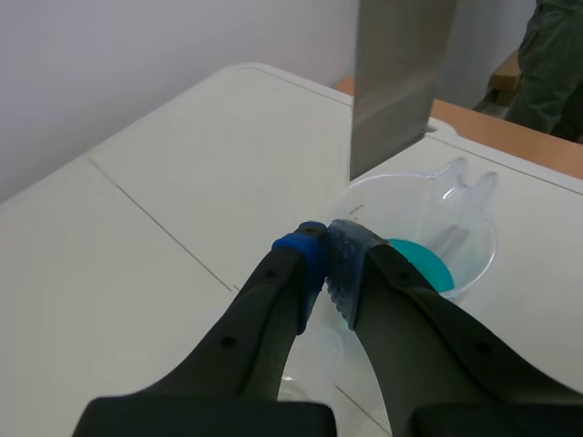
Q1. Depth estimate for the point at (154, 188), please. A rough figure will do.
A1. About 408 mm.

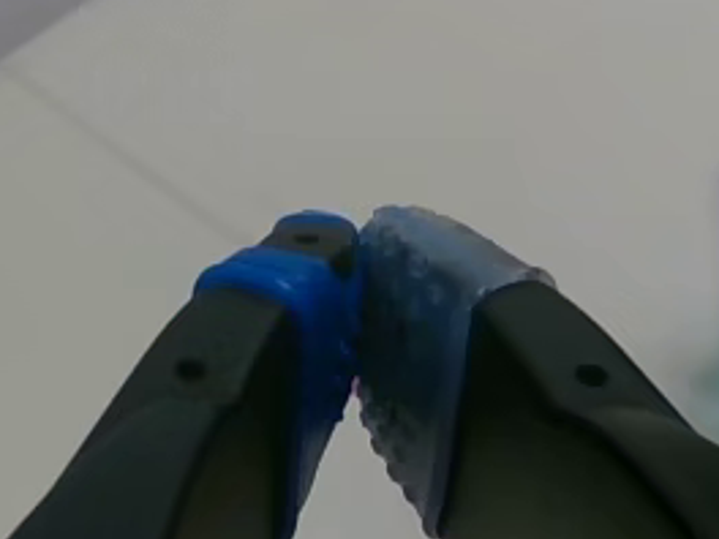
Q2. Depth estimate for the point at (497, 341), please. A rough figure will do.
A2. About 100 mm.

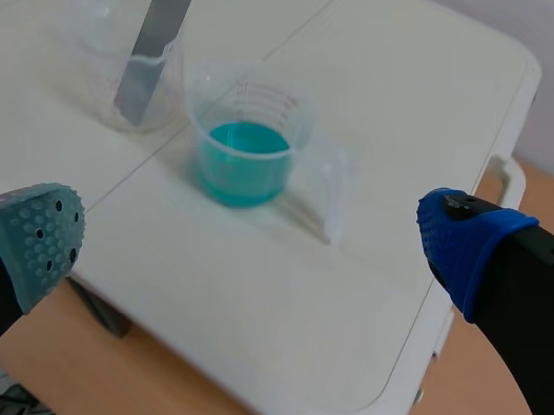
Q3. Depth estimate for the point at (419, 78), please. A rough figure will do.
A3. About 488 mm.

